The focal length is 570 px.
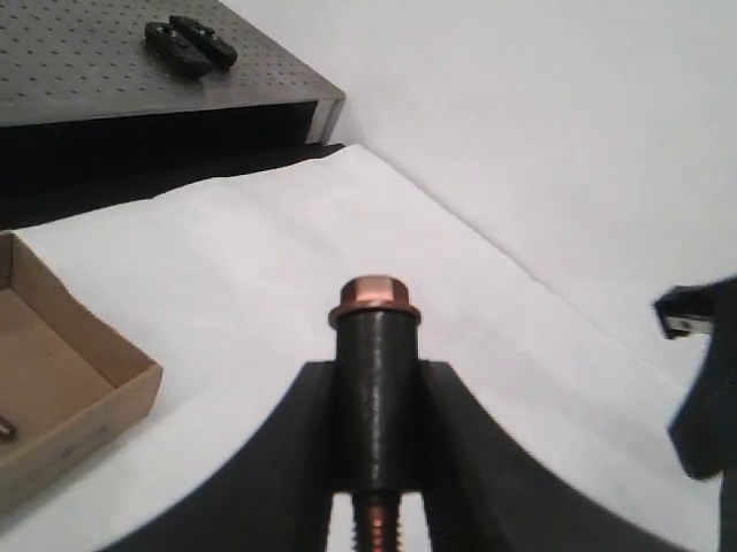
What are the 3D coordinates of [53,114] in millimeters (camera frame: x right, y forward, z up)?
(-258, 469, 112)

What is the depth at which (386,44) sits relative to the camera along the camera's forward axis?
2.421 feet

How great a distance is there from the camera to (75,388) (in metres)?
0.348

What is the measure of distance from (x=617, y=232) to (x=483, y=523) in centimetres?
64.6

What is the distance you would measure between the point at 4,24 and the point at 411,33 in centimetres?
43.8

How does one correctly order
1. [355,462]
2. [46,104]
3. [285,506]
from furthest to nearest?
[46,104], [355,462], [285,506]

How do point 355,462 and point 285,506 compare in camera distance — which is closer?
point 285,506

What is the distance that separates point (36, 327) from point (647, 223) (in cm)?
58.5

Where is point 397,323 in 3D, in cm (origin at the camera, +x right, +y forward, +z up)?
(0.6, 11.4, -1.5)

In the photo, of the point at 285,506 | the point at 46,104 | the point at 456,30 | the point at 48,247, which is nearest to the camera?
the point at 285,506

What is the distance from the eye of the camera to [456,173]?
29.04 inches

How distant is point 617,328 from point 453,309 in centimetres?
23.0

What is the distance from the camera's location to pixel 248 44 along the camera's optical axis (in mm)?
782

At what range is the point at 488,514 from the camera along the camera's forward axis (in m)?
0.065

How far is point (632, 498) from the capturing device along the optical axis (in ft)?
1.610

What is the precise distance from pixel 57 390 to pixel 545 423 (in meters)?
0.395

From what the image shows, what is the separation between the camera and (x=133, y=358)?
345 millimetres

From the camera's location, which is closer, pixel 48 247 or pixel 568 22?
pixel 48 247

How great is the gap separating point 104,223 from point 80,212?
0.022 meters

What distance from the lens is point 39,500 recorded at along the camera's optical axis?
300 mm

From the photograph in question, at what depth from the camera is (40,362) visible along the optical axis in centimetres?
35.2

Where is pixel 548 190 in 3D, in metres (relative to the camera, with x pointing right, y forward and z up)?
(0.213, 0.678, 0.073)

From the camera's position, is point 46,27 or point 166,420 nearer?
point 166,420
